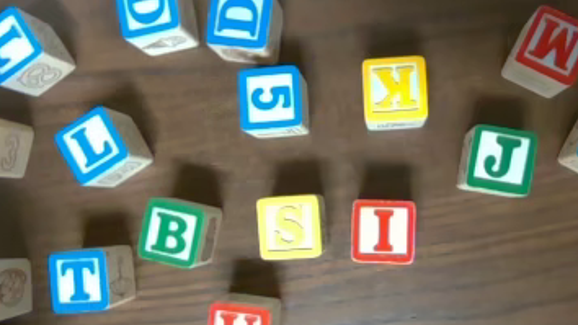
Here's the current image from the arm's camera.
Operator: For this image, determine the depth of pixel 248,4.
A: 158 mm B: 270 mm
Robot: B
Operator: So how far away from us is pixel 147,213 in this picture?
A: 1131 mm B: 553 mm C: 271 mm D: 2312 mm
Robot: C
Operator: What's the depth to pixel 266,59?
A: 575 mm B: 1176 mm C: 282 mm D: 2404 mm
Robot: C
